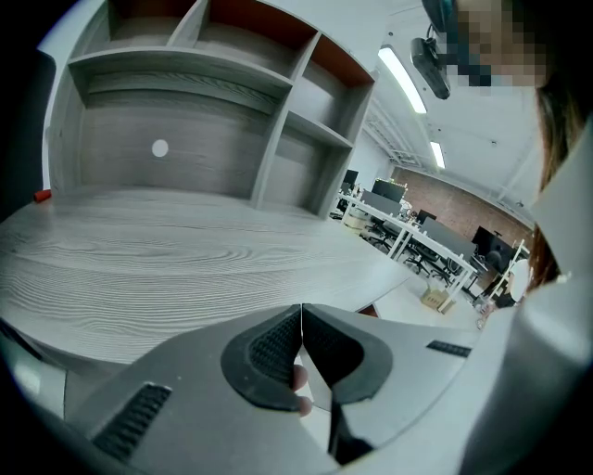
1. From the camera's point of view, which is nearer: the point at (331,179) or the point at (370,205)?
point at (331,179)
2. What's the depth of the point at (391,303) in this frame, in millimetres? Digits only.
1274
3. Depth to the point at (212,263), please. I need it in millimetres. Digits only.
150
